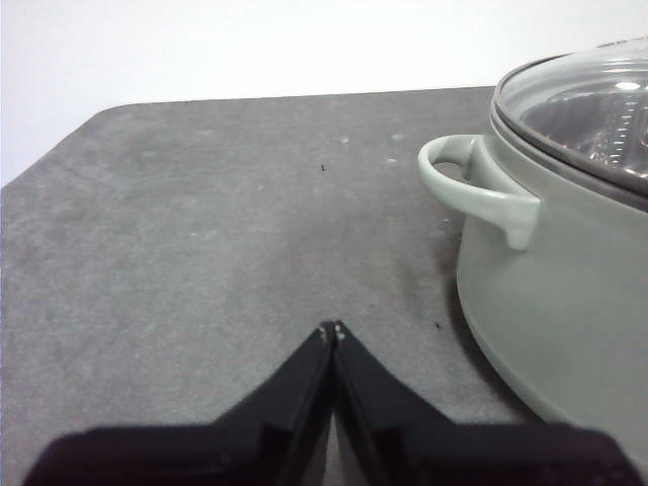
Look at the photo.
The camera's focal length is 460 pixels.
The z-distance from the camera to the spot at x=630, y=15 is 27 inches.
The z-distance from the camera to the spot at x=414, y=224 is 16 inches.
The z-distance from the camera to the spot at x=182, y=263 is 15 inches.
